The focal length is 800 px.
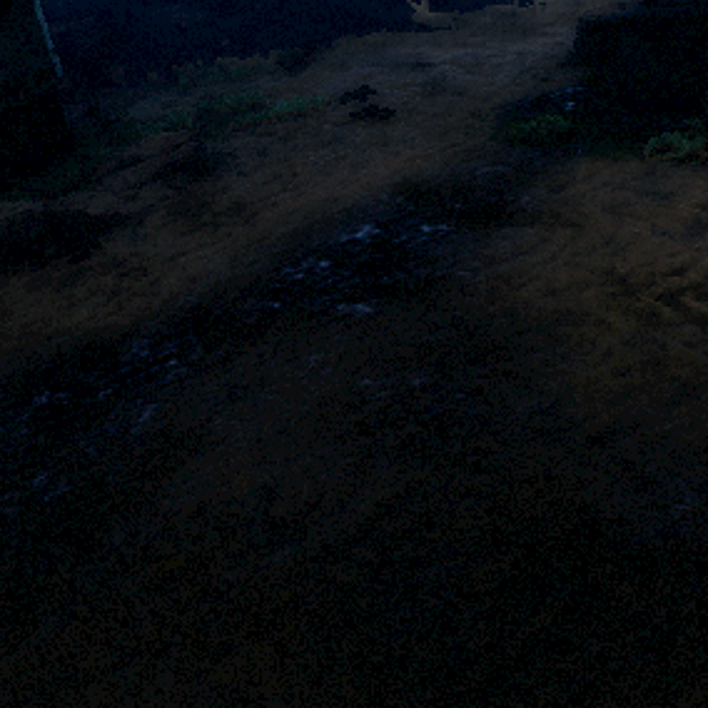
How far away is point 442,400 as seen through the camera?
13.3ft

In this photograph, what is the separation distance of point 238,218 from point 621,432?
4.73m

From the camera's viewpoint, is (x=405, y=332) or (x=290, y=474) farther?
(x=405, y=332)

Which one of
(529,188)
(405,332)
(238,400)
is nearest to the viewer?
(238,400)

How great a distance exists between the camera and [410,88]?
11.3m

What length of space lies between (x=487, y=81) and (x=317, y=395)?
7.76 metres

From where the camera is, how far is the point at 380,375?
14.4 feet

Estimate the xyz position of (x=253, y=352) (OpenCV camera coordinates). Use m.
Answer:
(-0.65, -0.01, 4.92)

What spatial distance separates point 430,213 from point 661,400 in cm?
329

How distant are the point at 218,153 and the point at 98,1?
10335 millimetres

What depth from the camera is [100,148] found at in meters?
11.6

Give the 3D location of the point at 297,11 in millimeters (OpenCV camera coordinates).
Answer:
(-1195, -6884, 16169)

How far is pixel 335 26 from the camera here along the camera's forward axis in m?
15.8

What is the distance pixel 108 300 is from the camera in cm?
617

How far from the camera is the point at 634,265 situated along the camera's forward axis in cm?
502

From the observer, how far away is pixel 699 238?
17.2 ft

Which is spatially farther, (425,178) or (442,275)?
(425,178)

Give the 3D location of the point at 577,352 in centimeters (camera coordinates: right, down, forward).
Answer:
(114, -1, 425)

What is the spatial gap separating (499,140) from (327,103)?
4.18 meters

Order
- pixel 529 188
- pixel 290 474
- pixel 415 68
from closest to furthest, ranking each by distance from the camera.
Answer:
1. pixel 290 474
2. pixel 529 188
3. pixel 415 68

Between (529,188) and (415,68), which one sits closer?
(529,188)

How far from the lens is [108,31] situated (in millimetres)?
17480

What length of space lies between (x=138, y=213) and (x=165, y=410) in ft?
14.2
